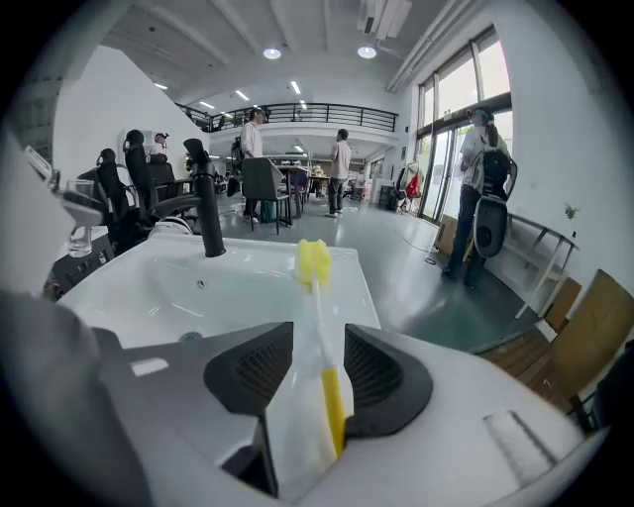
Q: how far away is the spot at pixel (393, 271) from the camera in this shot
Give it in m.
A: Roughly 1.223 m.
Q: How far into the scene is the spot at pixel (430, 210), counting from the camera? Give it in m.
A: Roughly 3.179 m.
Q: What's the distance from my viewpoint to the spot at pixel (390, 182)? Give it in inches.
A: It's about 183.0 in away.
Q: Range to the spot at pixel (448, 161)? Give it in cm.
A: Looks like 236.0 cm.
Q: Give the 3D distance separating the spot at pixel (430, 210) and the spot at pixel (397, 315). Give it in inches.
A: Roughly 141.4 in.
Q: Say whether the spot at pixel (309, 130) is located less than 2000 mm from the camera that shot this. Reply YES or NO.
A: NO
